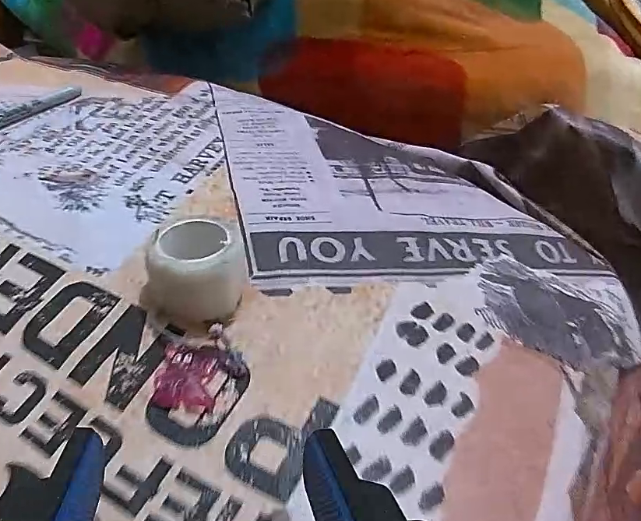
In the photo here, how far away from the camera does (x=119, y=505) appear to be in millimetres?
128

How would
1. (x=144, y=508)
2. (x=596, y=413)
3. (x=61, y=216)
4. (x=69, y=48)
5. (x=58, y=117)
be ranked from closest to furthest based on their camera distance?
(x=144, y=508) → (x=596, y=413) → (x=61, y=216) → (x=58, y=117) → (x=69, y=48)

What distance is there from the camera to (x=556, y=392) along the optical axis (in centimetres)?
18.3

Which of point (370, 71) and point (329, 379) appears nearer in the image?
point (329, 379)

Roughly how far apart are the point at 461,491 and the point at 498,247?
13.0 centimetres

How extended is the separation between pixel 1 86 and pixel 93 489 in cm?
38.4

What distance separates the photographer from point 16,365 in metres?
0.155

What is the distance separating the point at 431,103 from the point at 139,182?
0.224 meters

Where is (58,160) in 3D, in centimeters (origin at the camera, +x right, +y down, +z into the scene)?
(-15.0, -6.4, 24.8)

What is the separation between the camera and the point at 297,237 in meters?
0.222

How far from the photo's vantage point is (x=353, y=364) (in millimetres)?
179

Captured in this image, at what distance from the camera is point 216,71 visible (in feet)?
1.330

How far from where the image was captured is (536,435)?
0.553 ft

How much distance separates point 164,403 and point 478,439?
0.383 feet

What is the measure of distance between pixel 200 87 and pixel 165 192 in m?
0.122

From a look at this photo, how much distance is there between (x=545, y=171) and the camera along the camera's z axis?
12.40 inches

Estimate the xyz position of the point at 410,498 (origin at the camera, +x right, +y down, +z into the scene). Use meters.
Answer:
(0.034, 0.077, 0.146)

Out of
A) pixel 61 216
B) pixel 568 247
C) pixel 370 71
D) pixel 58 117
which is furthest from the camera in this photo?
pixel 370 71

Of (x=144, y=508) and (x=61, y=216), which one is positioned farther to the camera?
(x=61, y=216)

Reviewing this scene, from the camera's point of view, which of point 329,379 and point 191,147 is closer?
point 329,379

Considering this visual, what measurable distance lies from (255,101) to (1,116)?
0.181m

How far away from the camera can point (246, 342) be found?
0.179 meters

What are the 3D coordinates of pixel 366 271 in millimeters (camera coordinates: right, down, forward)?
(20, 5, 214)
